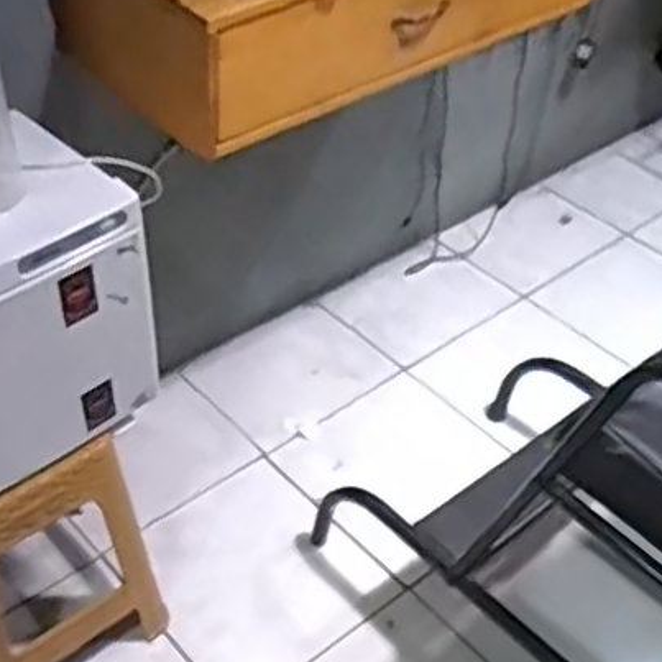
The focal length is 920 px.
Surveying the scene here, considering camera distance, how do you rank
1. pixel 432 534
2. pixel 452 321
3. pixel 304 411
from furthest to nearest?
pixel 452 321 → pixel 304 411 → pixel 432 534

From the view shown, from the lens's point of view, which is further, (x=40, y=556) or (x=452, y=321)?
(x=452, y=321)

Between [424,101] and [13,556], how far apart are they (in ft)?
4.24

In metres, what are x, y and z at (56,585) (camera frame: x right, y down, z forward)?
(-0.484, 0.449, 1.540)

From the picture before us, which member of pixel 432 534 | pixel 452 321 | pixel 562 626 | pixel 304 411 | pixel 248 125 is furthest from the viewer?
pixel 452 321

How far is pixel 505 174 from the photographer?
7.627 feet

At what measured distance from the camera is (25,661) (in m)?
1.31

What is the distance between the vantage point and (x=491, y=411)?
1942 mm

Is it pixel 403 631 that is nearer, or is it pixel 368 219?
pixel 403 631

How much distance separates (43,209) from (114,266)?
0.10 metres

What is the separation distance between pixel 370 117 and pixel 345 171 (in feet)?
0.41

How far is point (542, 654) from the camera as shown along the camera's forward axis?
1620 mm

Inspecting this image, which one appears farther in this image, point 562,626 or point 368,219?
point 368,219

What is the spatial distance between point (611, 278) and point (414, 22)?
3.665 ft

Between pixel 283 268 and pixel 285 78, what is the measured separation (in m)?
0.93

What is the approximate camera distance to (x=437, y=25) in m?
1.40

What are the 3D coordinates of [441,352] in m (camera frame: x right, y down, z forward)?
(0.243, 0.054, 2.113)

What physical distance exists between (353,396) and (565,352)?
52.8cm

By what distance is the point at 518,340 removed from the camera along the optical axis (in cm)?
215.7

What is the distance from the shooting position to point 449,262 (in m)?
2.32

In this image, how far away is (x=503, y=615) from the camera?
168.5 cm

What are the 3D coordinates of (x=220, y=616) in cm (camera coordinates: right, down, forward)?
(-19.5, 51.3, 158.8)

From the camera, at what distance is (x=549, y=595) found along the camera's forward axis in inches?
65.97
